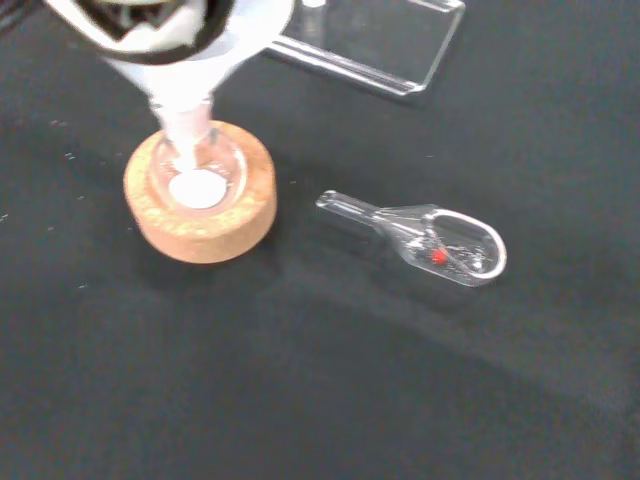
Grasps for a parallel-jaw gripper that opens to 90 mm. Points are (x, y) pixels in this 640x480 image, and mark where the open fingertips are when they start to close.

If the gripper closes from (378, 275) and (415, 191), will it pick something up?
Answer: Yes

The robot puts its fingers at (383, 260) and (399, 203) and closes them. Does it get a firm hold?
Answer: Yes

